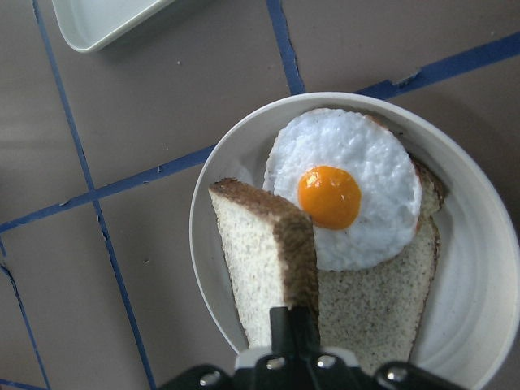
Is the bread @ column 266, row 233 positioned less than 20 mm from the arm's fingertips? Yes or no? No
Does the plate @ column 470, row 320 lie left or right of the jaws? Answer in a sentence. With the gripper as reference, the plate @ column 470, row 320 sits to the right.
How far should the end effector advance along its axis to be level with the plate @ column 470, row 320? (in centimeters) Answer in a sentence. Measured along the approach axis, the fingertips are short of the plate @ column 470, row 320 by 4.0 cm.
